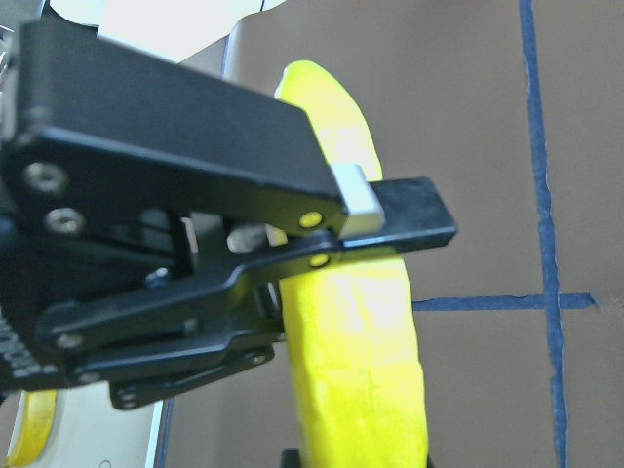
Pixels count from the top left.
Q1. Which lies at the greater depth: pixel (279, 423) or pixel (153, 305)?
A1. Pixel (279, 423)

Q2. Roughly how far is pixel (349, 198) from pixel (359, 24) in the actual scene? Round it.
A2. 44 cm

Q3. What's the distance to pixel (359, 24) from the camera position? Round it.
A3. 49 cm

